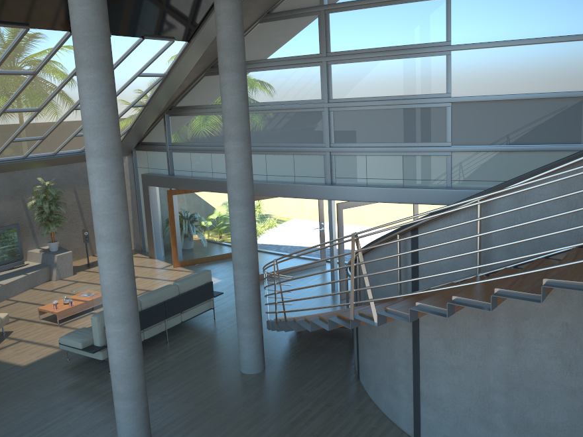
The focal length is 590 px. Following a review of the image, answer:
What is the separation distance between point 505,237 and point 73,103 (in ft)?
30.7

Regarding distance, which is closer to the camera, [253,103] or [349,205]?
[349,205]

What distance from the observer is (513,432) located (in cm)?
575

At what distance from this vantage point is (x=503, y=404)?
5.78m

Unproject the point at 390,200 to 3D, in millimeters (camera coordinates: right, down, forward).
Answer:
(1871, -340, 11096)

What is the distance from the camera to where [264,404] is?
7901 millimetres

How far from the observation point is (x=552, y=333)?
5.32 m

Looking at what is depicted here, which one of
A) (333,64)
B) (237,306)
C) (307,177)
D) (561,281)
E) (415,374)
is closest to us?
(561,281)

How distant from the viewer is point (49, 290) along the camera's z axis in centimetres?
1354

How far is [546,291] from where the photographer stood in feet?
13.5

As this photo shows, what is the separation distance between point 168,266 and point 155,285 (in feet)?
5.27

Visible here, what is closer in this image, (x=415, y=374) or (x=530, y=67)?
(x=415, y=374)

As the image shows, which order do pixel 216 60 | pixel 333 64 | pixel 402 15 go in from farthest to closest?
pixel 216 60
pixel 333 64
pixel 402 15

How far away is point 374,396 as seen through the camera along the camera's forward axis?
25.4 ft

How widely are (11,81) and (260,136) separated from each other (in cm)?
498

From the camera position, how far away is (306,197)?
12.1m

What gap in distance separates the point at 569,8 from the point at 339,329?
257 inches

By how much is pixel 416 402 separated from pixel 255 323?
2804 millimetres

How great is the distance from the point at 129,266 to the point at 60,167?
33.0ft

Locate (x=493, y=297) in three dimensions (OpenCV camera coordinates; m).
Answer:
(1.47, 0.58, 4.28)

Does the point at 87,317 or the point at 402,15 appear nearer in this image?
the point at 402,15

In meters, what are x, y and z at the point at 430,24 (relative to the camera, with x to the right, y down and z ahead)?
(2.48, -3.45, 10.38)

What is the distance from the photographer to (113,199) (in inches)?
249
